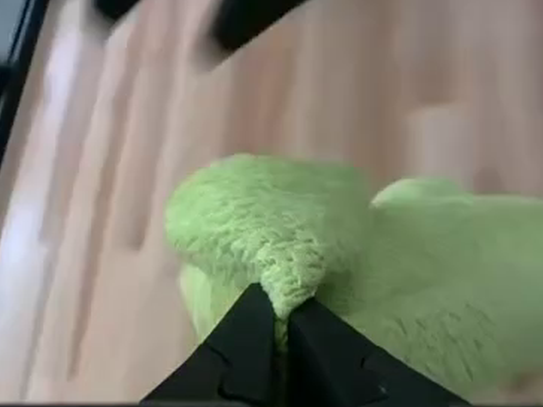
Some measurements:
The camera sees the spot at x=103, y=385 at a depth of 37.0 cm.
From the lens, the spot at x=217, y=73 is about 46.3 cm away.
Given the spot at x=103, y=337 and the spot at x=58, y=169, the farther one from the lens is the spot at x=58, y=169.
